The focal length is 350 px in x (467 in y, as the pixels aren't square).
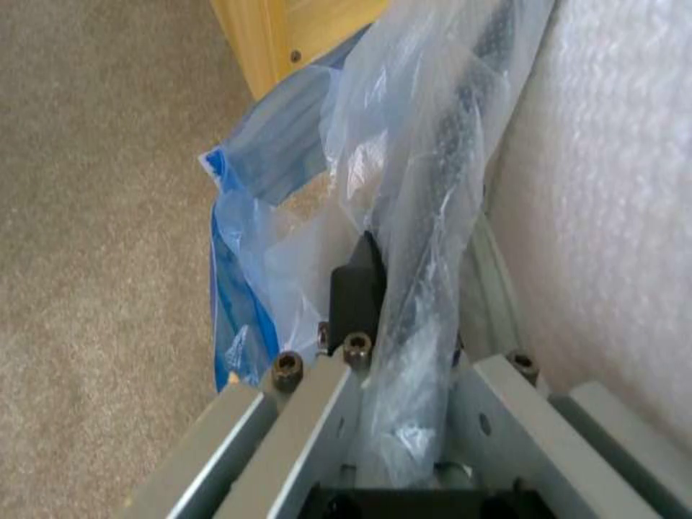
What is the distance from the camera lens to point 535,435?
7.1 cm

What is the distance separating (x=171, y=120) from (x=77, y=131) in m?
0.129

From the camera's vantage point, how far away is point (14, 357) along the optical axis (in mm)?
407

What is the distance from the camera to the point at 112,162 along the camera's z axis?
0.475 meters

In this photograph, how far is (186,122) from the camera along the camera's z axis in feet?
1.622

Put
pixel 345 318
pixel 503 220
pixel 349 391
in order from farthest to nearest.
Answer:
pixel 503 220 > pixel 345 318 > pixel 349 391

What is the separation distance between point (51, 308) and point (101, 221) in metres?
0.097

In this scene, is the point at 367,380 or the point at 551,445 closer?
the point at 551,445

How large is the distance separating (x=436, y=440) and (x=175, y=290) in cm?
41.4

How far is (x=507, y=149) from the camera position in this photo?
0.427 ft

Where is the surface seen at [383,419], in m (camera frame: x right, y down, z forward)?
(0.010, 0.032, 0.093)

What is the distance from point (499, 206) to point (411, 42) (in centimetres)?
6.1

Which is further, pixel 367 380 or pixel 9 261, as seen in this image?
pixel 9 261

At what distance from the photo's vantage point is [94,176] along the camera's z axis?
469mm

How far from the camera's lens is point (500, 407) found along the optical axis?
0.080 meters

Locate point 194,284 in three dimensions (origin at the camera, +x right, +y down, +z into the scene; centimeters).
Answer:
(-18.8, 2.1, 43.6)

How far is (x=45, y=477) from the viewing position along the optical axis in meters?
0.377

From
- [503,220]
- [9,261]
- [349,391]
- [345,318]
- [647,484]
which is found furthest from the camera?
[9,261]

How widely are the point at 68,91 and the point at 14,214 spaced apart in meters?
0.150

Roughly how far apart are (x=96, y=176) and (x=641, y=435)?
0.575 metres

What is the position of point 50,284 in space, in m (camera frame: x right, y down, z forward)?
(-0.368, 0.021, 0.430)

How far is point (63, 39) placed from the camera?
52.4cm
